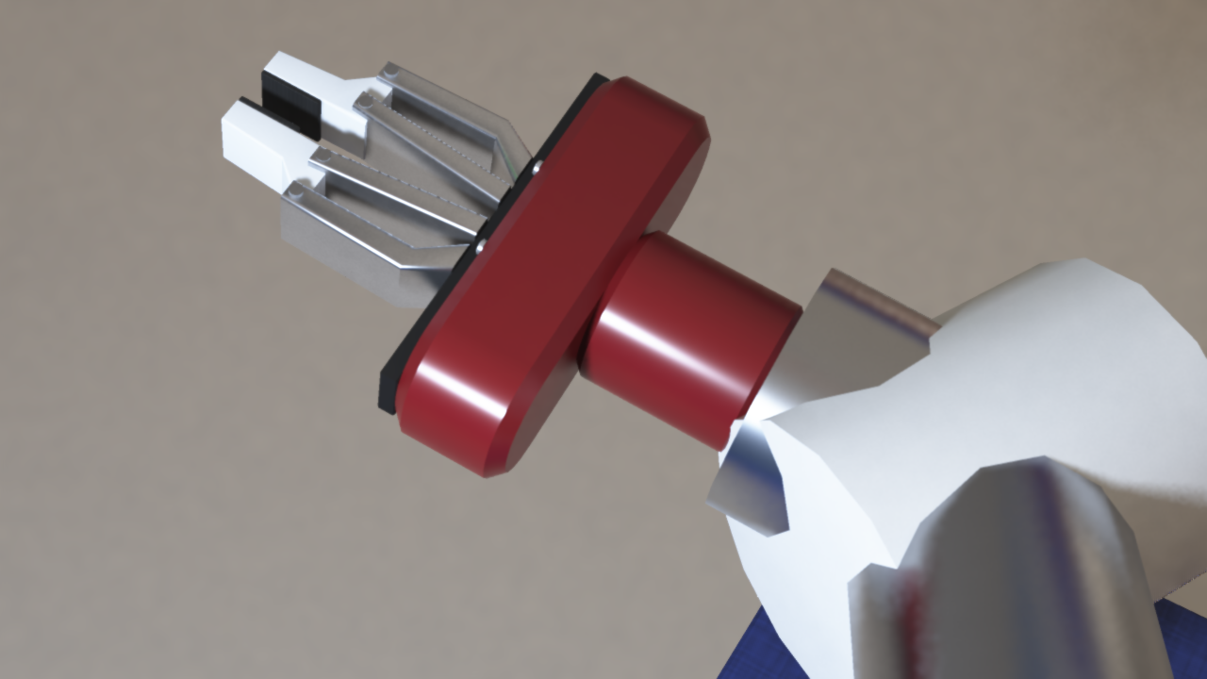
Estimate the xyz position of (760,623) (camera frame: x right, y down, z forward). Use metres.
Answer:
(0.058, 0.106, 0.721)

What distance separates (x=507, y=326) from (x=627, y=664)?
41.44 inches

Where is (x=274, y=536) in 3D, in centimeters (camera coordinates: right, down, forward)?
(-27.7, 16.6, 163.5)

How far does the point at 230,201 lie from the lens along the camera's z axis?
73.10 inches

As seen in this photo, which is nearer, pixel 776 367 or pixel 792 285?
pixel 776 367

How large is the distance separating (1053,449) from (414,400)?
0.587 feet

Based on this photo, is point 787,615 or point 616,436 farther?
point 616,436

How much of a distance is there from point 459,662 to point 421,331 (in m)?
1.039

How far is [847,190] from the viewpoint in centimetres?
188.4

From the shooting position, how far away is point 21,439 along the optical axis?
1.687 metres

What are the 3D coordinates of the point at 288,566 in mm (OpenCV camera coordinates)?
(-264, 189, 1618)

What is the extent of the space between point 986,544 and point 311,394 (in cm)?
128.0

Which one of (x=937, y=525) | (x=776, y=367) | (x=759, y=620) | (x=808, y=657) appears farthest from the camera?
(x=759, y=620)

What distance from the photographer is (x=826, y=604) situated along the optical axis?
1.838 ft

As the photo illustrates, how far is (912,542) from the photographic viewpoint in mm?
510

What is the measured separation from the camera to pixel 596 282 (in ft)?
1.861

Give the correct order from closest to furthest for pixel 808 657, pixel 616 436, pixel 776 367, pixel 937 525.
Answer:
pixel 937 525 → pixel 776 367 → pixel 808 657 → pixel 616 436

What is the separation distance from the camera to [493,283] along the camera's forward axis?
0.560m

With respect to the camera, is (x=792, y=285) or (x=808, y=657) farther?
(x=792, y=285)

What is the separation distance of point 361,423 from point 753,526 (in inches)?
45.64

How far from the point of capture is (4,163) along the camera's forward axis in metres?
1.879

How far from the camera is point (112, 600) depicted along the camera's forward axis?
5.232 ft

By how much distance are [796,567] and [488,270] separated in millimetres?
125
